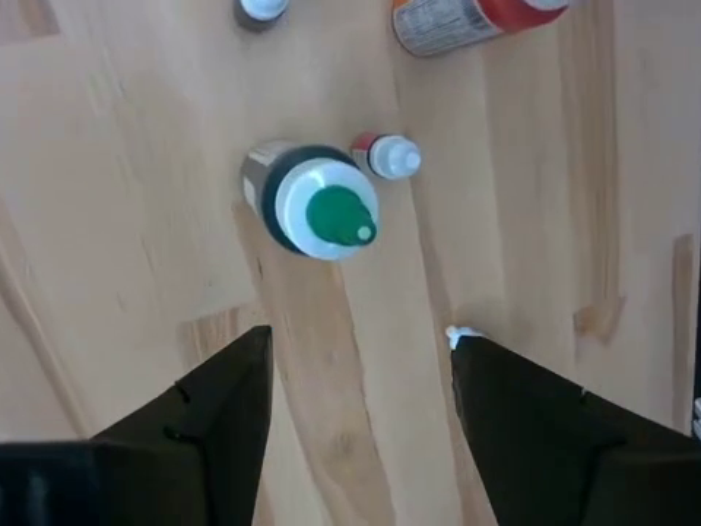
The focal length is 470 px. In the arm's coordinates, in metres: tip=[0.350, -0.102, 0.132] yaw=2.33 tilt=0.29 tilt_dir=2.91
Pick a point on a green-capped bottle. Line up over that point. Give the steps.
Green-capped bottle: pixel (320, 219)
Going straight down, the gripper lands at: (284, 261)
Gap right in the picture ≈ -0.006 m (as if seen from straight overhead; perspective puts the point's pixel right of the landing spot)
Gap up in the picture ≈ 0.028 m
Picture right, in the arm's axes = (cos(yaw), sin(yaw)) = (cos(2.33), sin(2.33)) = (-0.688, 0.725)
Picture up, in the arm's axes = (-sin(yaw), cos(yaw)) = (-0.725, -0.688)
Move = gap right × picture right + gap up × picture up = -0.006 × (-0.688, 0.725) + 0.028 × (-0.725, -0.688) = (-0.016, -0.024) m
Goal = tip + move = (0.350, -0.102) + (-0.016, -0.024) = (0.334, -0.126) m
Length of the move = √((-0.016)² + (-0.024)²) = 0.029 m
Lined up to begin with (within 0.02 m)? 0.029 ≥ 0.02, so no
